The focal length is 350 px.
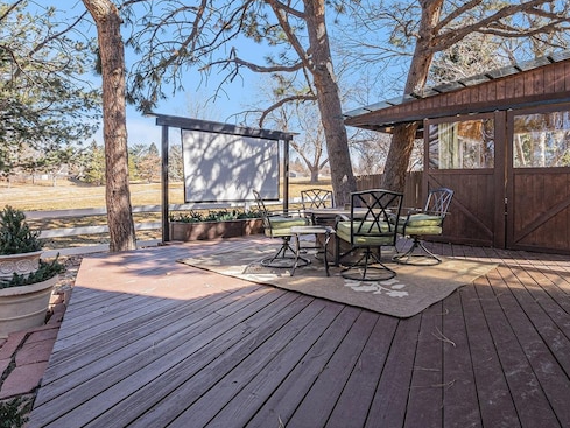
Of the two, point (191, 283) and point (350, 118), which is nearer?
point (191, 283)

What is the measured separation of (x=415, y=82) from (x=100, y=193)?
16.4m

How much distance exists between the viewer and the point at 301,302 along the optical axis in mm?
2852

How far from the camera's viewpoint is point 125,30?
6982 mm

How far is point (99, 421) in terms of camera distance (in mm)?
1484

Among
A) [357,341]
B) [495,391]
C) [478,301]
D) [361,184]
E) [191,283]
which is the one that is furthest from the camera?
[361,184]

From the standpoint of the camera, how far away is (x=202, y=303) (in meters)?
2.90

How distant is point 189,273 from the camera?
3892 mm

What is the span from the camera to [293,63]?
27.0ft

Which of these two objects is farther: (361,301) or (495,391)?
(361,301)

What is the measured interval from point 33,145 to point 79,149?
91 cm

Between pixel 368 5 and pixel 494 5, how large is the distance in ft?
8.50

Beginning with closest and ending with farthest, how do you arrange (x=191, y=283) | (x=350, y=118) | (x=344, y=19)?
1. (x=191, y=283)
2. (x=350, y=118)
3. (x=344, y=19)

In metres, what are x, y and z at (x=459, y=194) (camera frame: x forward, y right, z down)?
(5.48, 2.83, -0.32)

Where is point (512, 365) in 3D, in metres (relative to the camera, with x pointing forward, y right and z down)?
(1.77, 1.18, 0.78)

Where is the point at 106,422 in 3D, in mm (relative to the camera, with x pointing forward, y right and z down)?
(1476, -686, 809)

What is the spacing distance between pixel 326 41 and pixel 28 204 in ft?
40.5

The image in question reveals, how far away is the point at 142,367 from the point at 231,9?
7.96 metres

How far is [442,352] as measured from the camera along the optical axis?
1.94 m

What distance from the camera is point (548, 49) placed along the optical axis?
26.0 ft

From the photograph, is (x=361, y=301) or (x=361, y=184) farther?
(x=361, y=184)

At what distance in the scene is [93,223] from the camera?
534 inches

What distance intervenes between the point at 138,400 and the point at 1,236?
2.19m
